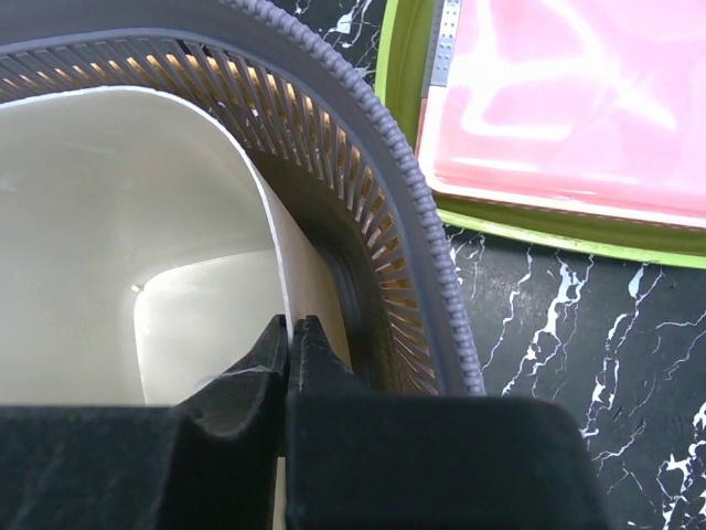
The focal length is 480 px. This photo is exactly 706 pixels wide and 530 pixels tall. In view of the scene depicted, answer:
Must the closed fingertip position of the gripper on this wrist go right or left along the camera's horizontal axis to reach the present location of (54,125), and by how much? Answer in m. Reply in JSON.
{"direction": "left", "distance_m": 0.077}

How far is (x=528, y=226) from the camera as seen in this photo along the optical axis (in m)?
0.36

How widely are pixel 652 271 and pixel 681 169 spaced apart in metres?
0.09

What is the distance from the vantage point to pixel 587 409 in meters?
0.43

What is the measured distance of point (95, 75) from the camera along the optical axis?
0.13 metres

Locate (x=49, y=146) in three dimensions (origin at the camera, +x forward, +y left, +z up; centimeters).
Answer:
(15.8, 10.5, 4.1)

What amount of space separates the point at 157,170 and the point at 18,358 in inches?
5.70

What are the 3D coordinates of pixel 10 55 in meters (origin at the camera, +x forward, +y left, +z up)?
(0.119, 0.090, 0.055)

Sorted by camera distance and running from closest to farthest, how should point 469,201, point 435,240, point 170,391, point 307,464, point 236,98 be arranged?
point 307,464, point 435,240, point 236,98, point 170,391, point 469,201

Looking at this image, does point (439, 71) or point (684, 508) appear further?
point (684, 508)

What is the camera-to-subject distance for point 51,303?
0.24 metres

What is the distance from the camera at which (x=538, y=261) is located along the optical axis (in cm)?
43.6

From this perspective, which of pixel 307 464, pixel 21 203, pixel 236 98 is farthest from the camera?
pixel 21 203

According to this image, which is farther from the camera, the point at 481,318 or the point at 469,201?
the point at 481,318

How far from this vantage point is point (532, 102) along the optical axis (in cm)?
38.6

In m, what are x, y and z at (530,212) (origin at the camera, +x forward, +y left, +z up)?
(0.365, -0.131, 0.039)

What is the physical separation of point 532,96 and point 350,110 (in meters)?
0.32

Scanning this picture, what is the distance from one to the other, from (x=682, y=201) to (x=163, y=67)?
0.40 m

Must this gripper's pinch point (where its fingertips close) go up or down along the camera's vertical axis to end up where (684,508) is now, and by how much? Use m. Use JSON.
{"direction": "down", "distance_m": 0.190}

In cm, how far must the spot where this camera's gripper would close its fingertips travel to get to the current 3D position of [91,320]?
18.1

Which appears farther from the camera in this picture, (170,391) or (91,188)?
(170,391)

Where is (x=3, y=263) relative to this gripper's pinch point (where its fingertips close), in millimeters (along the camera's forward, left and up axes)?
(61, 144, 20)

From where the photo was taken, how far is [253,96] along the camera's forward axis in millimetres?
134

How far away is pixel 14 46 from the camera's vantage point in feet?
0.39

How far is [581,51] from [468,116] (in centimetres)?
9.8

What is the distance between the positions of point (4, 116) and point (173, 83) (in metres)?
0.06

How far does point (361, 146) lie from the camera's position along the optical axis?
0.12 m
